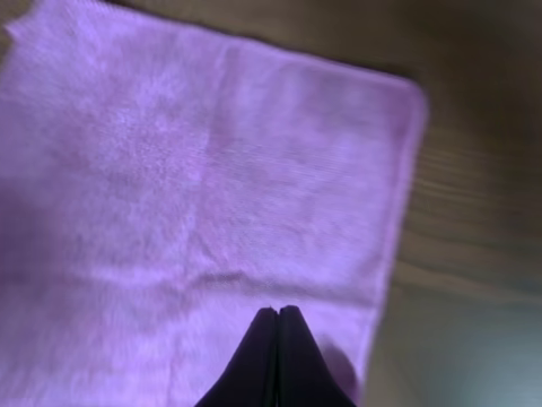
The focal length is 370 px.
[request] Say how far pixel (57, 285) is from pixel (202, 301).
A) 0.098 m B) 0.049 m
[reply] A
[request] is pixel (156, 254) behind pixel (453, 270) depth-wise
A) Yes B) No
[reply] B
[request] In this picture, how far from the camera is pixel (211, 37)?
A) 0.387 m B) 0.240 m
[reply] B
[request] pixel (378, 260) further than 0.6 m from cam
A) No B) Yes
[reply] A
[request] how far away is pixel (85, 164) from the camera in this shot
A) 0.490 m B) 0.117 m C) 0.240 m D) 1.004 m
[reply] C
